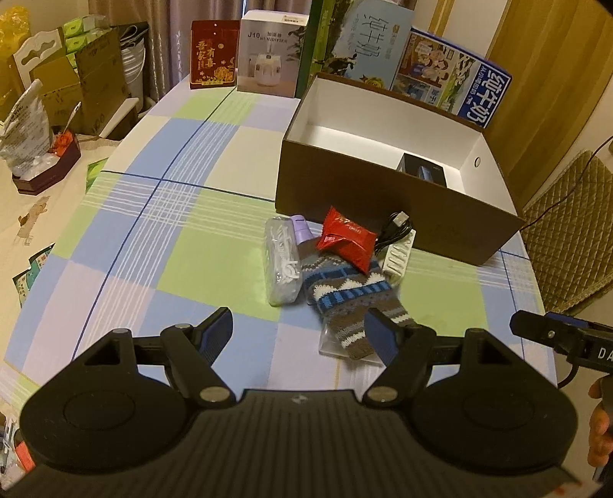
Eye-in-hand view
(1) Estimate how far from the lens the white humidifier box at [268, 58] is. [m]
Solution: 0.513 m, roughly.
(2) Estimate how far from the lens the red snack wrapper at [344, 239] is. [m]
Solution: 0.293 m, roughly.
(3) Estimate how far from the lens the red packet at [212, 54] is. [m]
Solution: 0.510 m, roughly.
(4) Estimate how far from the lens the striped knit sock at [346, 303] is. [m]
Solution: 0.273 m, roughly.
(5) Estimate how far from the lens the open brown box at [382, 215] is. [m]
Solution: 0.359 m, roughly.
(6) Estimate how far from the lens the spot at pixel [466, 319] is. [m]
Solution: 0.340 m, roughly.
